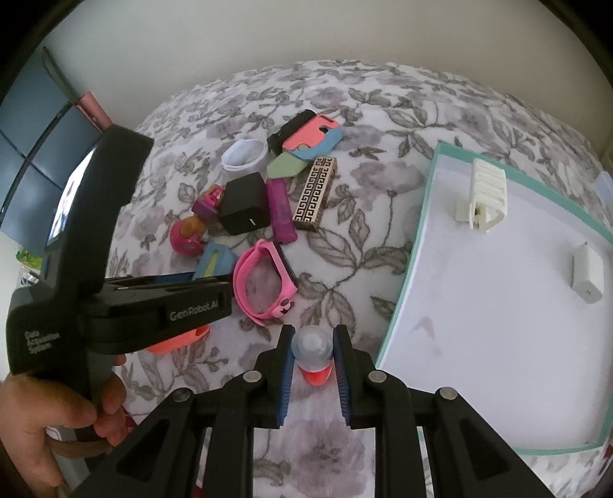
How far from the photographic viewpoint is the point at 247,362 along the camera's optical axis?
17.3 centimetres

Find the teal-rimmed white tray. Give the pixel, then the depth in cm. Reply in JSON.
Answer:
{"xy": [469, 294], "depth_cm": 15.0}

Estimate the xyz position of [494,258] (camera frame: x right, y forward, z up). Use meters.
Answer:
(0.153, 0.153, 0.010)

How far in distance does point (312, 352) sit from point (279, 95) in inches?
16.28

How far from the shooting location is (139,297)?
0.249ft

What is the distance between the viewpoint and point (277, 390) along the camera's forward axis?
0.073 metres

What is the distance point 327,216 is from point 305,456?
200 millimetres

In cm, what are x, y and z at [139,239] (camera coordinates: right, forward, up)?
(-24.3, 26.8, 4.3)

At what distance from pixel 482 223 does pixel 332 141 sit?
0.573 feet

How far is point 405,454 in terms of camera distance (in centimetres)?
4.1

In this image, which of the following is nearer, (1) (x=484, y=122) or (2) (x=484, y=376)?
(2) (x=484, y=376)

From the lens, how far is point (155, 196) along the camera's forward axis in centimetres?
29.8

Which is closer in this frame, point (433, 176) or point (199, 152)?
point (433, 176)

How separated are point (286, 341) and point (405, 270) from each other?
115 mm

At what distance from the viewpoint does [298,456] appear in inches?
5.31

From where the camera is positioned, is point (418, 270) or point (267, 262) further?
point (267, 262)

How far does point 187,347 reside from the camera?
0.622ft

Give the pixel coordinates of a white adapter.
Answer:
[588,276]

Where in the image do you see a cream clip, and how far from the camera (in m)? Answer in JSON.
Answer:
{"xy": [485, 195], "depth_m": 0.126}

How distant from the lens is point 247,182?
21.1 cm
